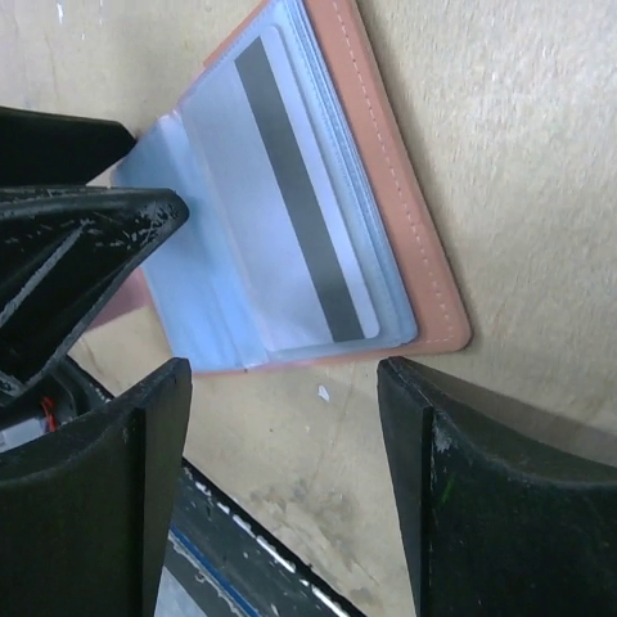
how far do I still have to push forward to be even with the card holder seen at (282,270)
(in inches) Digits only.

1.1

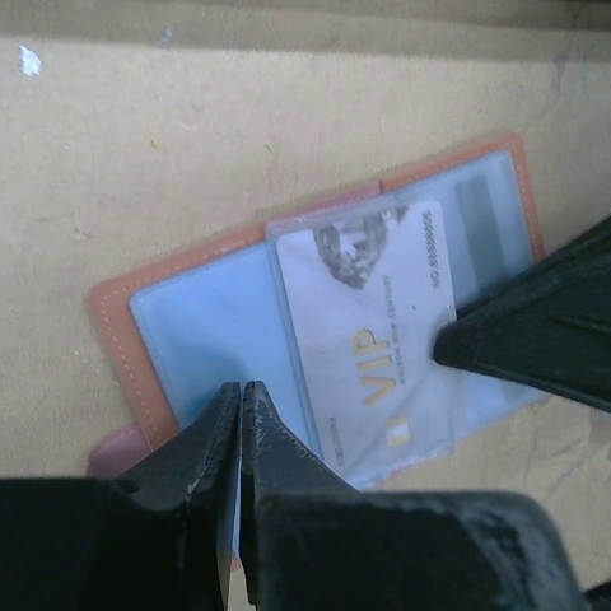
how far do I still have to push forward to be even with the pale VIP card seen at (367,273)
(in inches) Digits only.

1.6

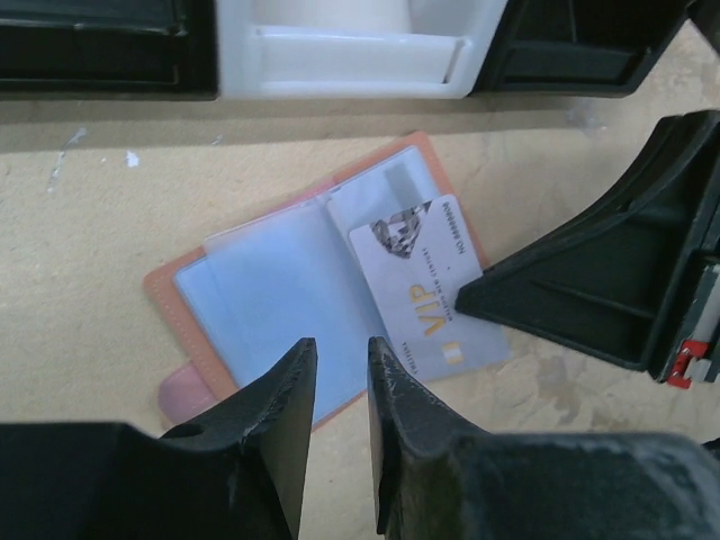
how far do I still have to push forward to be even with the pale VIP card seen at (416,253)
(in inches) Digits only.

2.9

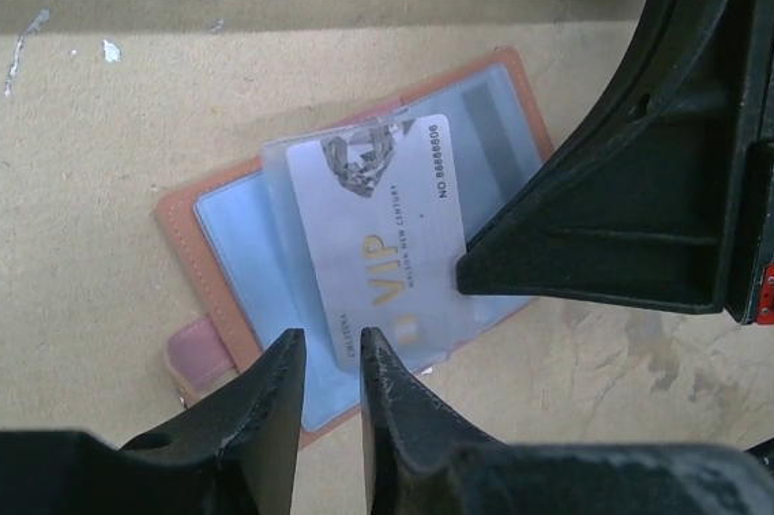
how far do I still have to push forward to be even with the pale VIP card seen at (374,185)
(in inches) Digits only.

2.2

